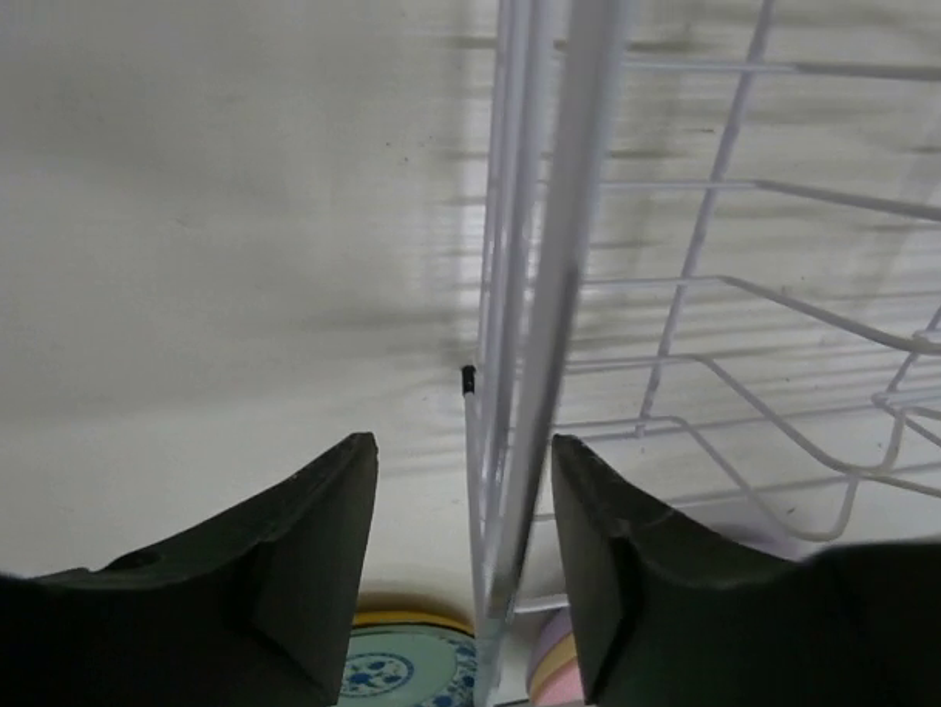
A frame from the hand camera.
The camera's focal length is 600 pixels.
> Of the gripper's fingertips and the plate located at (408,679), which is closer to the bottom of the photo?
The plate located at (408,679).
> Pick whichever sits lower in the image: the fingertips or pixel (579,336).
The fingertips.
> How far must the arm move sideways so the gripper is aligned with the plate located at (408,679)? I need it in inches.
1.5 in left.
